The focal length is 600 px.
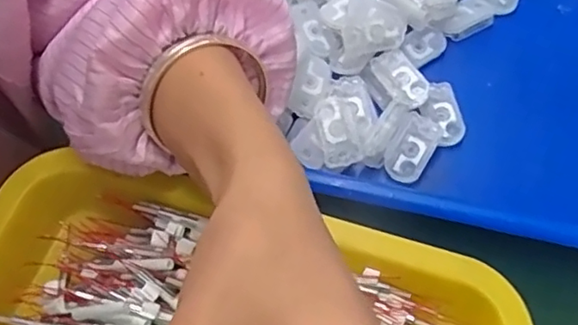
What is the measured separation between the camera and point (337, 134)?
1.024ft

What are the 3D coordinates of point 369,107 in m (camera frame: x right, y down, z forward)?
(0.045, -0.031, 0.336)

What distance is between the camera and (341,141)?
1.027 ft

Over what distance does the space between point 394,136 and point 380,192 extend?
1.68 inches

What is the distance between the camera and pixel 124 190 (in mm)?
308

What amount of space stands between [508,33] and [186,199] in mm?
228

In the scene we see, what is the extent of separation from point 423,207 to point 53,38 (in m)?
0.20

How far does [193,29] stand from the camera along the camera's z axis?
259 millimetres

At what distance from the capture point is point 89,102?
0.830 ft

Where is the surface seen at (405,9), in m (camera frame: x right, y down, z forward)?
(0.067, -0.088, 0.342)

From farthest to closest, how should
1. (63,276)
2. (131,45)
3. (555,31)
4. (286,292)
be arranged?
(555,31) > (63,276) > (131,45) > (286,292)

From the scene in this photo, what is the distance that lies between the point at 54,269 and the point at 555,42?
32.9 centimetres

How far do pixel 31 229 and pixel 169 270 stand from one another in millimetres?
74

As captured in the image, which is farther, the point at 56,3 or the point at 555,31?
the point at 555,31

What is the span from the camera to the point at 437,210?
29.4cm

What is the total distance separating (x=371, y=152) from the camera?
12.67 inches

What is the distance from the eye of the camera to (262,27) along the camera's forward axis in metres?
0.28

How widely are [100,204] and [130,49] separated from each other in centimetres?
9.5

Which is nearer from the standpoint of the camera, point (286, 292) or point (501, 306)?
point (286, 292)

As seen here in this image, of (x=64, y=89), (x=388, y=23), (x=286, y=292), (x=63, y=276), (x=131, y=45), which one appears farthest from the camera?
(x=388, y=23)

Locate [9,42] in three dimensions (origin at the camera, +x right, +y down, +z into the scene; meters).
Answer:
(-0.127, -0.055, 0.280)

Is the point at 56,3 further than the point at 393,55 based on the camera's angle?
No

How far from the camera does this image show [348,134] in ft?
1.03
